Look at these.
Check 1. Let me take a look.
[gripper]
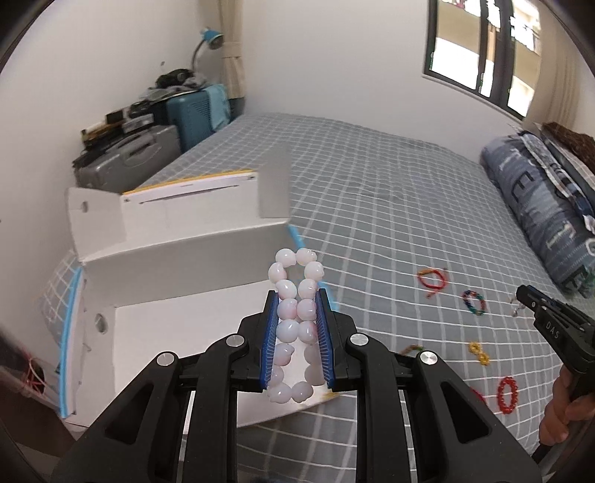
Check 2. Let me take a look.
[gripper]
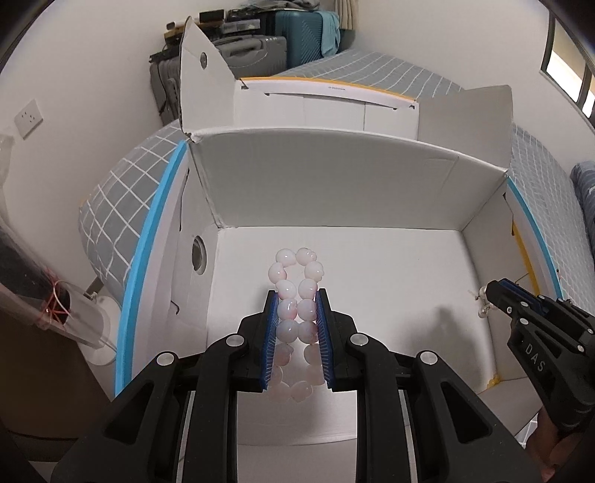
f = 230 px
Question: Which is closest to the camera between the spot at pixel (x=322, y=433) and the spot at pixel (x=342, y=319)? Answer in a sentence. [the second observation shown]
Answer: Of the spot at pixel (x=322, y=433) and the spot at pixel (x=342, y=319), the shallower in depth is the spot at pixel (x=342, y=319).

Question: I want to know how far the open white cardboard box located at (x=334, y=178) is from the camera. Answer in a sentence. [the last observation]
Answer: The open white cardboard box located at (x=334, y=178) sits 19.2 centimeters from the camera.

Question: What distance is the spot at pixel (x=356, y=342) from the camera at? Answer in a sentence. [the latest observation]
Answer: The camera sees the spot at pixel (x=356, y=342) at a depth of 7.1 centimeters.

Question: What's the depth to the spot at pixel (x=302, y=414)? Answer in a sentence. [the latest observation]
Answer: The spot at pixel (x=302, y=414) is at a depth of 15.3 centimeters.

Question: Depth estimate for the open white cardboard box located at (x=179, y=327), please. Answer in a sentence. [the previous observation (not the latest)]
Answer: The open white cardboard box located at (x=179, y=327) has a depth from the camera of 30.5 centimeters.

